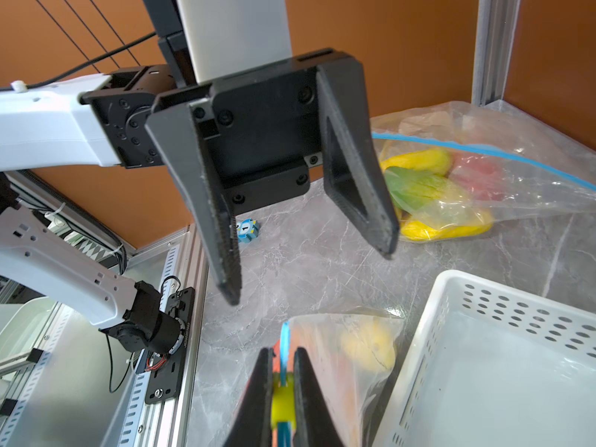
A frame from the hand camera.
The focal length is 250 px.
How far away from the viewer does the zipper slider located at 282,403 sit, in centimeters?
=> 8.0 centimeters
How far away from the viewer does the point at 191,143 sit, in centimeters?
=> 9.6 centimeters
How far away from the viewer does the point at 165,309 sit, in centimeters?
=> 54.2 centimeters
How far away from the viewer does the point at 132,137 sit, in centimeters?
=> 19.4 centimeters
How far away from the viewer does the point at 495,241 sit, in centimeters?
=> 38.3 centimeters
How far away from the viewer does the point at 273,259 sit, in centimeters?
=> 52.5 centimeters
